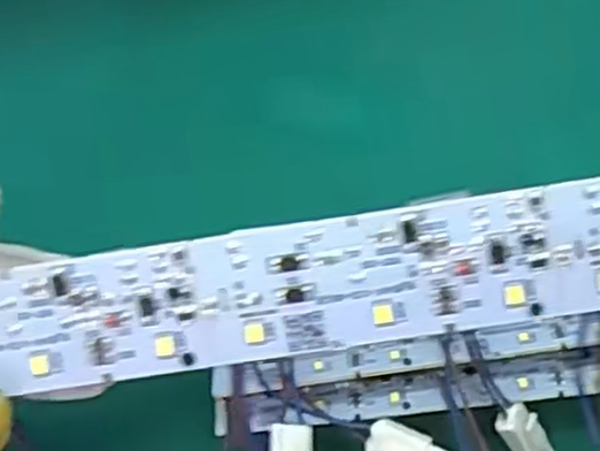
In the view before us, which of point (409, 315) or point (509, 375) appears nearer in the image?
point (409, 315)

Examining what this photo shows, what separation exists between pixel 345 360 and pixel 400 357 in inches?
0.67

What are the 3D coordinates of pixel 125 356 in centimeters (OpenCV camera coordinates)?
(-3.2, 2.4, 16.1)

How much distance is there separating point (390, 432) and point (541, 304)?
0.332 ft

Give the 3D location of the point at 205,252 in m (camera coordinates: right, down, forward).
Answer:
(-0.017, 0.005, 0.155)

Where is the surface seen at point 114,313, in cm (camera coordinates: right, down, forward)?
(-3.3, 1.6, 15.9)

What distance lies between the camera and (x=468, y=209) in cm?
14.8

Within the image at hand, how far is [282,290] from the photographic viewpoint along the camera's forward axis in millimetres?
155

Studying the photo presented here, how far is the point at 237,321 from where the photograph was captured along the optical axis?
0.157m

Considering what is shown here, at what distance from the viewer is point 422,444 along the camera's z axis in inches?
9.29

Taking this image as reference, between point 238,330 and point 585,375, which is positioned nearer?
point 238,330

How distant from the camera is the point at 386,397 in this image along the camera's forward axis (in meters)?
0.270

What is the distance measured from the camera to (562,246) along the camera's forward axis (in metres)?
0.147

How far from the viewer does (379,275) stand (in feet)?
0.501

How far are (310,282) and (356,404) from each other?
0.126 meters

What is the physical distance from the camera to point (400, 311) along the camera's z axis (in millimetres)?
153

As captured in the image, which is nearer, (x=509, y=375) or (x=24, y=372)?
(x=24, y=372)

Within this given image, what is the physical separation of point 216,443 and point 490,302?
144 mm

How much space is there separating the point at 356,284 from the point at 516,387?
5.18 inches

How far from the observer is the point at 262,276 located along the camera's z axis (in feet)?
0.508

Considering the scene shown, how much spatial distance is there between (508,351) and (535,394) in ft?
0.055
